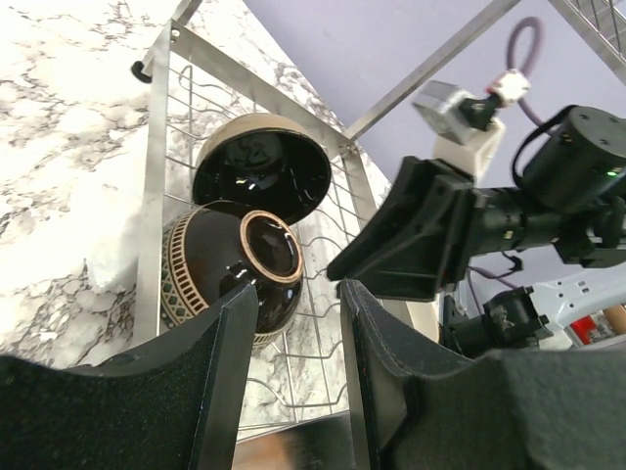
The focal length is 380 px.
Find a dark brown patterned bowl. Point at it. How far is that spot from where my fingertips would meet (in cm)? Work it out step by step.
Where the fingertips would meet: at (298, 288), depth ≈ 14.9 cm
Dark brown patterned bowl: at (225, 245), depth ≈ 23.4 cm
Ahead = object depth − fingertip depth = 23.4 − 14.9 = 8.5 cm
Right of the fingertips ≈ -4.8 cm
Down from the fingertips ≈ -1.5 cm
Total distance = √(ahead² + right² + down²) = √(8.5² + (-4.8)² + (-1.5)²) = 9.9 cm
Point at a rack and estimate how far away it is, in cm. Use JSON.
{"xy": [201, 88], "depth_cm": 46.9}
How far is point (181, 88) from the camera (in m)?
0.440
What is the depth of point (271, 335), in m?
0.251
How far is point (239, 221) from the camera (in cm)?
24.4
